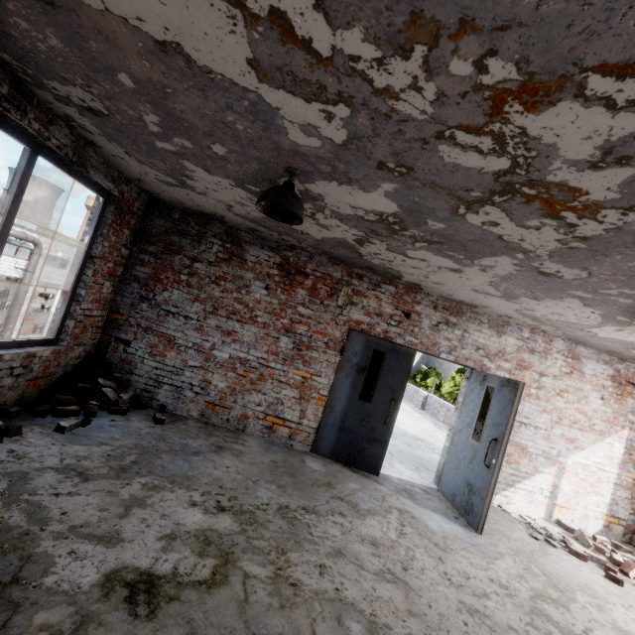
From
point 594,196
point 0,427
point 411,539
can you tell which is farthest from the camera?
point 411,539

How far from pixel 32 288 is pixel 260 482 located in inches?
1360

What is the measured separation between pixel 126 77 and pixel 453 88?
2.13 metres

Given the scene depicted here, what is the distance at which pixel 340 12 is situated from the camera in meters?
1.27

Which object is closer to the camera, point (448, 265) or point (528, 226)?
point (528, 226)

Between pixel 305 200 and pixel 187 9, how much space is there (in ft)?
6.13

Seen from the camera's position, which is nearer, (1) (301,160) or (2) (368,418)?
(1) (301,160)

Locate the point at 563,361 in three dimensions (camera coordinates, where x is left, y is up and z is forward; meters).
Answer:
(-4.47, -0.80, 5.78)

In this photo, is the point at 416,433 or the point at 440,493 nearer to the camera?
the point at 440,493

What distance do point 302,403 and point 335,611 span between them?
308cm

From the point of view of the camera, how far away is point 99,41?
1.89 meters

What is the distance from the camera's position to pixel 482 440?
4812 mm

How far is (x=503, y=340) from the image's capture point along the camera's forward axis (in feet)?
18.6

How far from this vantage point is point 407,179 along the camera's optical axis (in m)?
2.29

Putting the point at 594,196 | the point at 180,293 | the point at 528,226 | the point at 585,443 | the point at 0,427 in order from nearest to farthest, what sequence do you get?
the point at 594,196 → the point at 528,226 → the point at 0,427 → the point at 180,293 → the point at 585,443

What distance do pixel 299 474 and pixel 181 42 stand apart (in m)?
4.57

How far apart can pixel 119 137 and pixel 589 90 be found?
372 centimetres

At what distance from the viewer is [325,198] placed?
3.06 m

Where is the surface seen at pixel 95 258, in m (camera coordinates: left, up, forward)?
(3.09, 0.82, 4.43)

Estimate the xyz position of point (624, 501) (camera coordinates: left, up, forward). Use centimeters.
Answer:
(-564, -338, 584)

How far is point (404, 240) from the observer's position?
3486 millimetres

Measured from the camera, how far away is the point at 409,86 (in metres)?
1.52

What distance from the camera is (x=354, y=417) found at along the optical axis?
5316mm
